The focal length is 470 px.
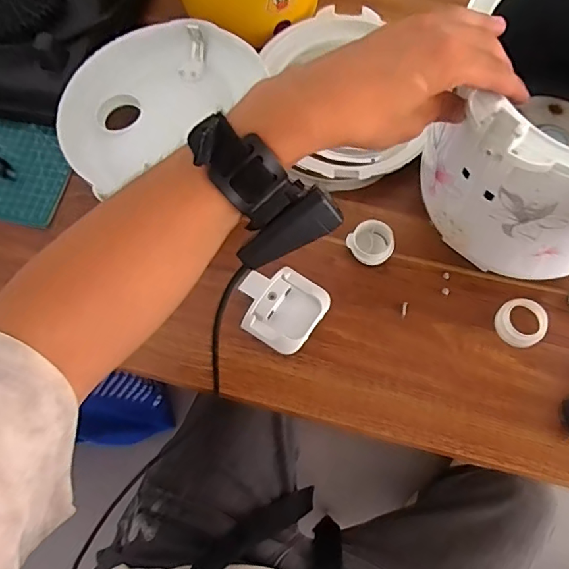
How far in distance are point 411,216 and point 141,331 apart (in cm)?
30.2

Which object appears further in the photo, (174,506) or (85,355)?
(174,506)

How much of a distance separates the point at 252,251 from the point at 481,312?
24.3 cm

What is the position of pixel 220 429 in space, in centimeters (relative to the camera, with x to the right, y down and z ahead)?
(-7.8, 18.2, 57.6)

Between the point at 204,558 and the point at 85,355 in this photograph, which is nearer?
the point at 85,355

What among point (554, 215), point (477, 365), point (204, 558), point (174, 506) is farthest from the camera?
point (174, 506)

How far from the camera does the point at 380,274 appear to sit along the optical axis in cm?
45.7

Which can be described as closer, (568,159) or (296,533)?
(568,159)

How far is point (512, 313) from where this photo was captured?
1.354 ft

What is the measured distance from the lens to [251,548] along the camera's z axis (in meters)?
0.474

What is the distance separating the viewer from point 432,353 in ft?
1.377

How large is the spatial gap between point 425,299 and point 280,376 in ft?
0.511

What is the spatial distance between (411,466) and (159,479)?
61.6 cm

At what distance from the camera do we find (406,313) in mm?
436

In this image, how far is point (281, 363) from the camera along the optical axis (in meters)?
0.429

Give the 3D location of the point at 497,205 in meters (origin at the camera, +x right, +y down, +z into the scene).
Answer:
(0.162, -0.059, 0.349)

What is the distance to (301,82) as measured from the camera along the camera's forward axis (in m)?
0.278

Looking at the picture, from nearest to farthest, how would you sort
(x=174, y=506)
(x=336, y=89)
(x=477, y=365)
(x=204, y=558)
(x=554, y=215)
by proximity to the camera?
(x=336, y=89)
(x=554, y=215)
(x=477, y=365)
(x=204, y=558)
(x=174, y=506)

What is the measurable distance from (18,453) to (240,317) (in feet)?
0.743

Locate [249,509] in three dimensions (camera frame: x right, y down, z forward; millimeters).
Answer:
(-40, 265, 529)

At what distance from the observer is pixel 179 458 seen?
574 millimetres

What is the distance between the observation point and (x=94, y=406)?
958 millimetres

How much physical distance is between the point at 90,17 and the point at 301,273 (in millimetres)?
351
